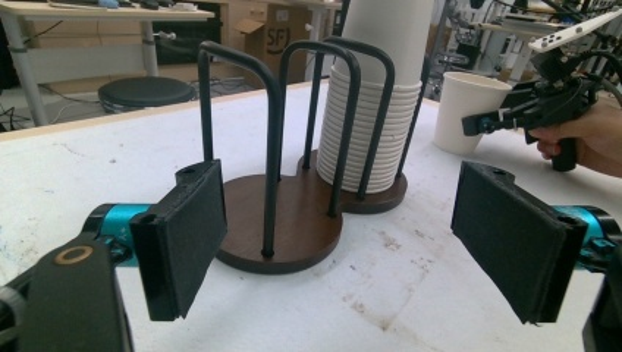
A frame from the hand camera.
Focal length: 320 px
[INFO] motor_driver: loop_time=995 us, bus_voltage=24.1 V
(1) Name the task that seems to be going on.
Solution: Handling and stacking paper cups
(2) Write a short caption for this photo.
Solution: Gripper facing a paper cup holder
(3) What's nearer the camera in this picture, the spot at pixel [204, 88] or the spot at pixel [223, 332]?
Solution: spot at pixel [223, 332]
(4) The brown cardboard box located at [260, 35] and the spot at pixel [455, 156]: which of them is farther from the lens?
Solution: brown cardboard box located at [260, 35]
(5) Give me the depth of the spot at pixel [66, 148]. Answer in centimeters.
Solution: 30.8
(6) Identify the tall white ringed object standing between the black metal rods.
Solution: It is a stack of white paper cups.
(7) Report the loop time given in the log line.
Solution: The loop time is 995 us.
